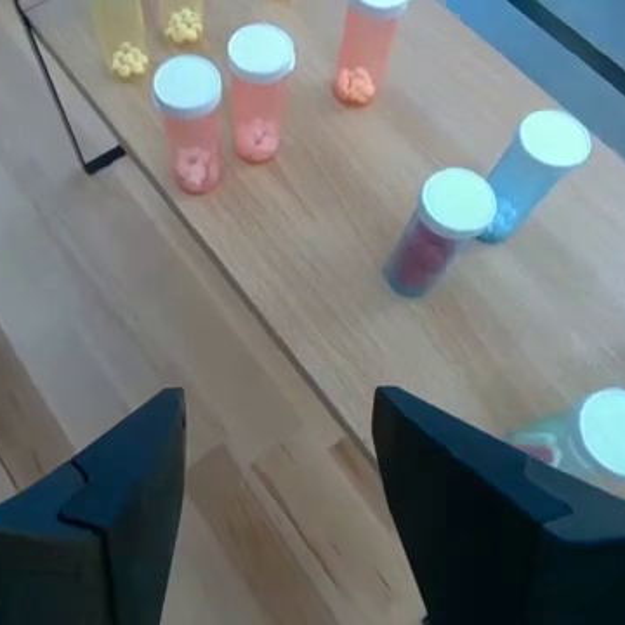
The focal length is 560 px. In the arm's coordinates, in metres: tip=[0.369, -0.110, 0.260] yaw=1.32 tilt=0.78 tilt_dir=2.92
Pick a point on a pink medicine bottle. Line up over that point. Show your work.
Pink medicine bottle: pixel (186, 77)
Where the gripper would land: (265, 516)
Gap right in the picture ≈ -0.031 m
Gap up in the picture ≈ 0.145 m
Picture right, in the arm's axes = (cos(yaw), sin(yaw)) = (cos(1.32), sin(1.32)) = (0.248, 0.969)
Picture up, in the arm's axes = (-sin(yaw), cos(yaw)) = (-0.969, 0.248)
Move = gap right · picture right + gap up · picture up = -0.031 · (0.248, 0.969) + 0.145 · (-0.969, 0.248) = (-0.148, 0.006) m
Target = tip + move = (0.369, -0.110) + (-0.148, 0.006) = (0.221, -0.104) m
Distance to move = √((-0.148)² + 0.006²) = 0.148 m
Lined up already (within 0.02 m)? 0.148 ≥ 0.02, so no
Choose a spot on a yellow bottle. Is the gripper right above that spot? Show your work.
Yellow bottle: pixel (122, 37)
Where the gripper would land: (265, 516)
Gap right in the picture ≈ -0.069 m
Gap up in the picture ≈ 0.209 m
Picture right, in the arm's axes = (cos(yaw), sin(yaw)) = (cos(1.32), sin(1.32)) = (0.248, 0.969)
Picture up, in the arm's axes = (-sin(yaw), cos(yaw)) = (-0.969, 0.248)
Move = gap right · picture right + gap up · picture up = -0.069 · (0.248, 0.969) + 0.209 · (-0.969, 0.248) = (-0.220, -0.015) m
Target = tip + move = (0.369, -0.110) + (-0.220, -0.015) = (0.149, -0.125) m
Distance to move = √((-0.220)² + (-0.015)²) = 0.221 m
Lined up (within 0.02 m)? 0.221 ≥ 0.02, so no
